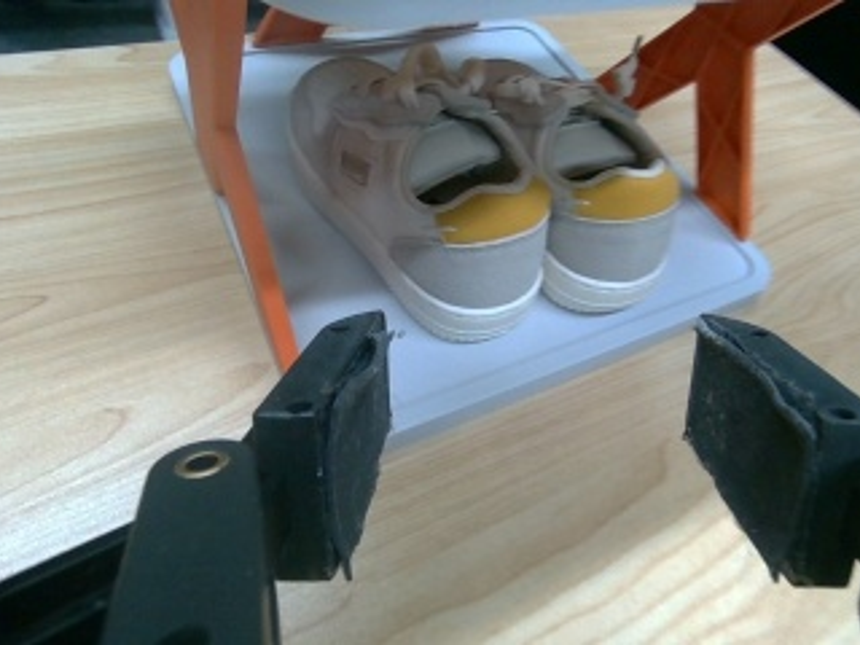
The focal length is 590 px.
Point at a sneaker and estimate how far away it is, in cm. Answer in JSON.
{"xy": [423, 181], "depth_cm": 21.3}
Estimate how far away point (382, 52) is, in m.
0.356
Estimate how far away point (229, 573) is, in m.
0.050
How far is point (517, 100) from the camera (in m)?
0.238
